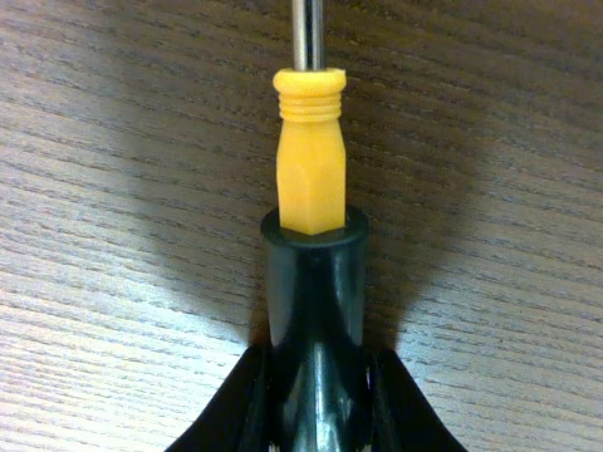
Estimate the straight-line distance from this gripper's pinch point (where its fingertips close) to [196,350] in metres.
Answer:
0.031

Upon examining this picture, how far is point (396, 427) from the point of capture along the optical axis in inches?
2.44

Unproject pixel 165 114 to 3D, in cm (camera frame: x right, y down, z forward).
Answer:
(-2.4, -2.0, 7.4)

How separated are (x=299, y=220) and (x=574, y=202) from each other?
2.10 inches

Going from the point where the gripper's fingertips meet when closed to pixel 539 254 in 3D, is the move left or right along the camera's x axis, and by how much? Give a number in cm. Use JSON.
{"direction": "right", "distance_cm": 4.4}

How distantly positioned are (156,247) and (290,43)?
4.9 cm

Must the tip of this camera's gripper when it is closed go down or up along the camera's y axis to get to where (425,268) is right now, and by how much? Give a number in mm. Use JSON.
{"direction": "up", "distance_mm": 25}

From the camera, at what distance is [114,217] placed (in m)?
0.084

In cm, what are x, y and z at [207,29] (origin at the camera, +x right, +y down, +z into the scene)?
(-1.5, -3.2, 6.7)

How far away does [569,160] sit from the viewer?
0.233ft

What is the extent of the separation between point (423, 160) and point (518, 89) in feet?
0.063

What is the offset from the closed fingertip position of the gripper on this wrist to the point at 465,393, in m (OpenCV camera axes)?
(0.036, 0.008, 0.005)

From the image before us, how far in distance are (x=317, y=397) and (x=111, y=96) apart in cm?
6.5

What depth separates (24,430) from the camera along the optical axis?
0.117m

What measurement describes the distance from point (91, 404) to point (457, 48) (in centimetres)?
12.0

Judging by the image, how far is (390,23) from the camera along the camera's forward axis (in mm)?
64

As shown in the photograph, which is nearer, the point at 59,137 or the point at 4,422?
the point at 59,137

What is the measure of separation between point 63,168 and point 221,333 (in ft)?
0.156

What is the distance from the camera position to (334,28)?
0.065 meters

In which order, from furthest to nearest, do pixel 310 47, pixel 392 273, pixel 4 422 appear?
pixel 4 422 → pixel 392 273 → pixel 310 47

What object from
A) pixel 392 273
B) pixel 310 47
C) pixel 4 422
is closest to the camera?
pixel 310 47

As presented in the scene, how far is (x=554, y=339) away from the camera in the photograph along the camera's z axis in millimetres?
90

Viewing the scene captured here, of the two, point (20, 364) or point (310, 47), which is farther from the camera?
point (20, 364)

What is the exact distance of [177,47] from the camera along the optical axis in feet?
0.224

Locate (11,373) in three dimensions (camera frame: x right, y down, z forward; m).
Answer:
(-0.073, 0.037, 0.107)

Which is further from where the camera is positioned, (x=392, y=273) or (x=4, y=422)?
(x=4, y=422)

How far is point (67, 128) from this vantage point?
76 mm
